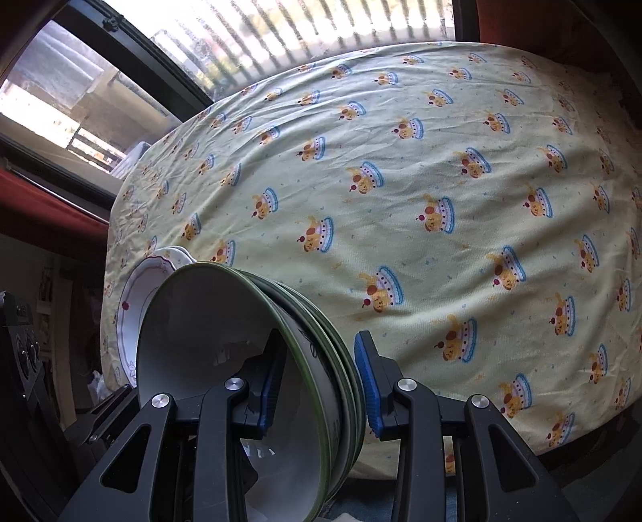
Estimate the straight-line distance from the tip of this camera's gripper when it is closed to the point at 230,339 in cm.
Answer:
5.2

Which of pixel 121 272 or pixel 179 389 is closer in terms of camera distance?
pixel 179 389

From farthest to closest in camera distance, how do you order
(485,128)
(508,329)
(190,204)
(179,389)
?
1. (190,204)
2. (485,128)
3. (508,329)
4. (179,389)

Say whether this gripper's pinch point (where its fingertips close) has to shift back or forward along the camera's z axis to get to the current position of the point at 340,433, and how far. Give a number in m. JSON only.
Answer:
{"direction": "back", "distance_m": 0.049}

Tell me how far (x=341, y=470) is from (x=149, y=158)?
0.666 metres

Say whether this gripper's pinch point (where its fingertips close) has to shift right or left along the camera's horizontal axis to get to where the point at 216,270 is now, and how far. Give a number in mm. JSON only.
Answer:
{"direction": "left", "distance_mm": 44}

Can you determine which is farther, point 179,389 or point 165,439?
point 179,389

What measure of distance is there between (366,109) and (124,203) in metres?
0.548

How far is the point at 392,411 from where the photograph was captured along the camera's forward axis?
7.1cm

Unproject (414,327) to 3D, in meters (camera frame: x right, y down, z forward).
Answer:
(0.078, 0.042, 0.188)

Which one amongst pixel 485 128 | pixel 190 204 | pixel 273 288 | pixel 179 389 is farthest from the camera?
pixel 190 204

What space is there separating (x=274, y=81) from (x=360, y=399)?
18.89 inches

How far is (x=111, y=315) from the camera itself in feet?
1.172

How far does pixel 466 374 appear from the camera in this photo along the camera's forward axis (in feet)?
0.543

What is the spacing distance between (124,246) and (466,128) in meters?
0.609

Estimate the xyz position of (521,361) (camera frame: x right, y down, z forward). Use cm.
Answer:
(17.3, 7.3, 14.9)

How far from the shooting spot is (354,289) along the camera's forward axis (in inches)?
8.43

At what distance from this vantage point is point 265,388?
0.256 ft

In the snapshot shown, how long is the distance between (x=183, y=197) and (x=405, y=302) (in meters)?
0.354

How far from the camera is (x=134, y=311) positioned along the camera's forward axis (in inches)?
10.76

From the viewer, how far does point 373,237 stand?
0.720ft

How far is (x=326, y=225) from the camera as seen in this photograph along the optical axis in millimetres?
239

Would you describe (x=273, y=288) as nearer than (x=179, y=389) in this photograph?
Yes

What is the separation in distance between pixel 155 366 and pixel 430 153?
30.0cm

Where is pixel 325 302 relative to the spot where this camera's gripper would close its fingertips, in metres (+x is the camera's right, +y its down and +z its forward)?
(0.005, -0.013, 0.092)

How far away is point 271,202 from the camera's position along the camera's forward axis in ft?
0.885

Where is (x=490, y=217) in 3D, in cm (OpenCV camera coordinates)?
(15.8, -5.4, 18.3)
